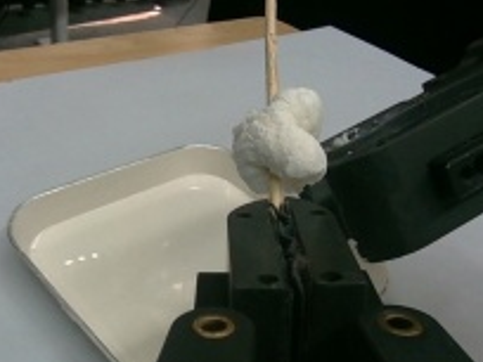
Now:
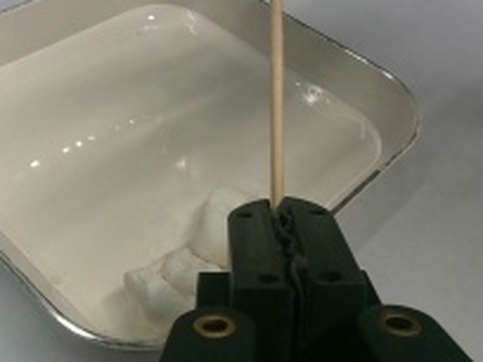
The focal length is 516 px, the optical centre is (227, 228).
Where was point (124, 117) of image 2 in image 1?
[177, 252]
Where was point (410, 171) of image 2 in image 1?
hidden
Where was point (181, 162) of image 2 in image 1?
hidden
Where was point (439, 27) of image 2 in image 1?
hidden
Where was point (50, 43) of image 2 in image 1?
[126, 195]
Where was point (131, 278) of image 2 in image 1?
hidden
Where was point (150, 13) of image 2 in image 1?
[196, 179]
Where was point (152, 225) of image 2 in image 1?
hidden
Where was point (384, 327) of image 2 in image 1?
on the gripper
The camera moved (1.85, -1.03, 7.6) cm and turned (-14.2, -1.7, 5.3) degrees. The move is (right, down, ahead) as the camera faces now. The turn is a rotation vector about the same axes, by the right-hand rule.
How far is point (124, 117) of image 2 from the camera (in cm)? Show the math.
Same point in image 1: (177, 252)
Lens distortion: small
Without the rotation = (177, 252) rotated by (14.2, 1.7, -5.3) degrees = (188, 127)
Parallax in x = 188 - 124 = 64 px
Pixels from centre = 188 - 227 = -39 px
Depth = (focal length * move right - pixels from centre * move ahead) / parallax = (516 * 1.85 - (-39) * 7.6) / 64 = (954.6 - (-296.4)) / 64 = 1251 / 64 = 19.5 cm
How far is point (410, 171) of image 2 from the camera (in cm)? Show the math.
Same point in image 1: hidden, so can't triangulate
Depth by eye ≈ 19.4 cm
